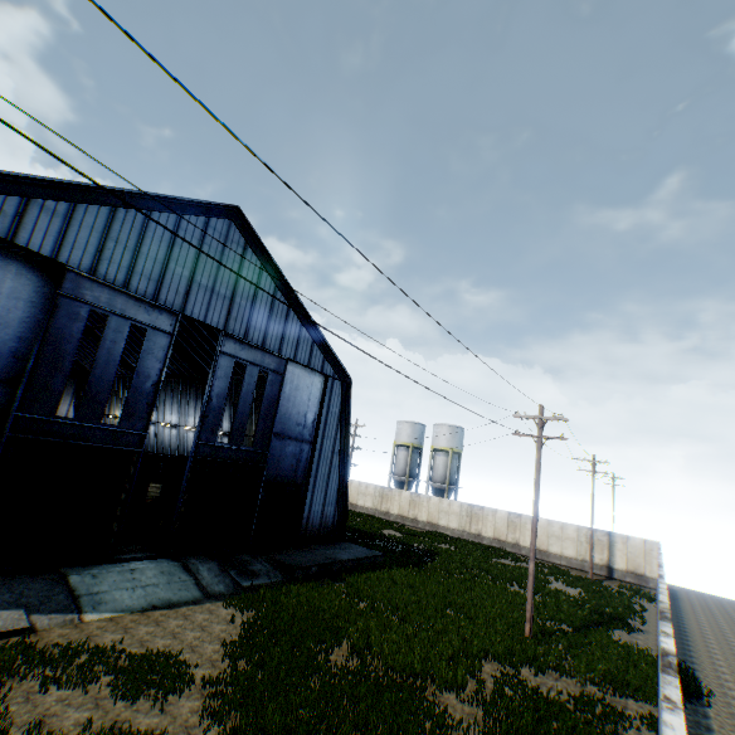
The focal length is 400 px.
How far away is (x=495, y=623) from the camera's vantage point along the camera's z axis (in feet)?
56.8

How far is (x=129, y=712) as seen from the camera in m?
8.56

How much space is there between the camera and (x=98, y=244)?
50.7 feet

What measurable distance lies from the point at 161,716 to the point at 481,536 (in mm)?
37570

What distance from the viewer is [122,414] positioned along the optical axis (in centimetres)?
1597

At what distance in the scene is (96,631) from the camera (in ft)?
38.1

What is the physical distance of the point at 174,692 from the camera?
9417 millimetres

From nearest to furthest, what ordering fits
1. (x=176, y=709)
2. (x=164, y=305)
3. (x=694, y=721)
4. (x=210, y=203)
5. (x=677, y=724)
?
(x=677, y=724) → (x=176, y=709) → (x=694, y=721) → (x=164, y=305) → (x=210, y=203)

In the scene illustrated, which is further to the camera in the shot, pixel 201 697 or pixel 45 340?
pixel 45 340

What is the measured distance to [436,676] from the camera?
12139 millimetres

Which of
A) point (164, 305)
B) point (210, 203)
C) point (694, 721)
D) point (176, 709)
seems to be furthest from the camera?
point (210, 203)

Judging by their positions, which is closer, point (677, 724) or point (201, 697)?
point (677, 724)

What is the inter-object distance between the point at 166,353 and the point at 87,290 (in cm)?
384

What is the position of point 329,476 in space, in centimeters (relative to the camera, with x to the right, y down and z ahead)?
(-259, 725, 2667)

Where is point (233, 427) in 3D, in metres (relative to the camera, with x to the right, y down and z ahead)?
(-6.85, 3.06, 20.31)

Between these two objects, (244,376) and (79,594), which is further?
(244,376)

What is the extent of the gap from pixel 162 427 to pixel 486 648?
123 ft

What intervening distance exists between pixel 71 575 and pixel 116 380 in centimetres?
4110

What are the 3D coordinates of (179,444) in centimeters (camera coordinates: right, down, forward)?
(-1900, 782, 3999)

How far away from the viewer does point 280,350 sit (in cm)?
2318

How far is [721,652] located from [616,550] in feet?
51.0

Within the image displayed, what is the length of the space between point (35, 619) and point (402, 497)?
3914cm

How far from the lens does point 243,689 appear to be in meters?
9.84
